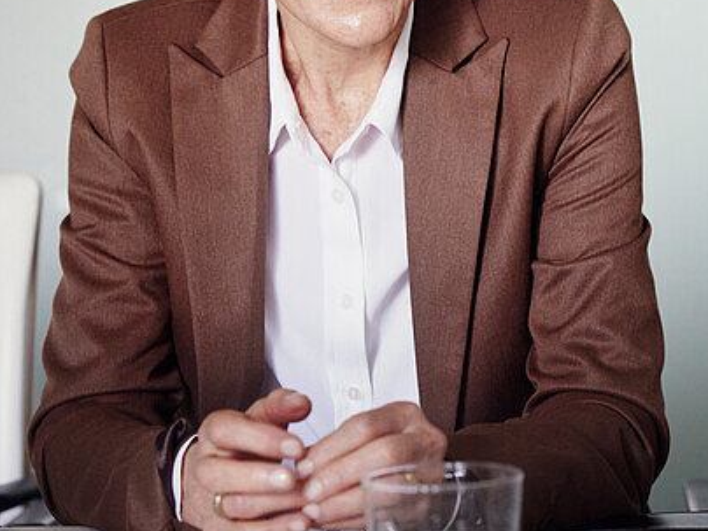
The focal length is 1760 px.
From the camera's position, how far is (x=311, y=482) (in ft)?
3.86

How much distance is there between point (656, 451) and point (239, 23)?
1.93 ft

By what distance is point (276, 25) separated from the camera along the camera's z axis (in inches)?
67.7

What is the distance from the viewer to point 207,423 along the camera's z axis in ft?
4.07

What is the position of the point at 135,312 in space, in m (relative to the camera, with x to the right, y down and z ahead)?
(-0.19, 0.04, 1.62)

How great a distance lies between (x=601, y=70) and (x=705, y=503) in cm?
42

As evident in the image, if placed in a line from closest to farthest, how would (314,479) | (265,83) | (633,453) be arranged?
(314,479) → (633,453) → (265,83)

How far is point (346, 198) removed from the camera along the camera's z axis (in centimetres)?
169

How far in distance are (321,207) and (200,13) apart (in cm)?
24

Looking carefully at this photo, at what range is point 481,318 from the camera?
1.65m

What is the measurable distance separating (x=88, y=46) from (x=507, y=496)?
2.79 feet

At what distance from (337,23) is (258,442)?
0.58 meters

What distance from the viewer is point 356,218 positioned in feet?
5.54

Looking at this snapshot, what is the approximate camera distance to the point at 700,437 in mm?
3162

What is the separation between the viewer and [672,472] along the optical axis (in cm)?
325

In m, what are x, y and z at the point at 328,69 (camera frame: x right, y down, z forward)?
(-0.03, -0.19, 1.74)

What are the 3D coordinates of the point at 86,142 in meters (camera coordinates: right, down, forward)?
(-0.25, -0.12, 1.68)

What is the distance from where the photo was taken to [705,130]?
3070 mm

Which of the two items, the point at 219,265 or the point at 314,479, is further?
the point at 219,265

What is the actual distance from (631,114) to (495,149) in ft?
0.45

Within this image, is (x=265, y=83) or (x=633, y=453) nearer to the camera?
(x=633, y=453)

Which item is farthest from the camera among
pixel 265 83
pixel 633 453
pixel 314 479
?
pixel 265 83

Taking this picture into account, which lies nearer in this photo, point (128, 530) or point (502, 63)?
point (128, 530)
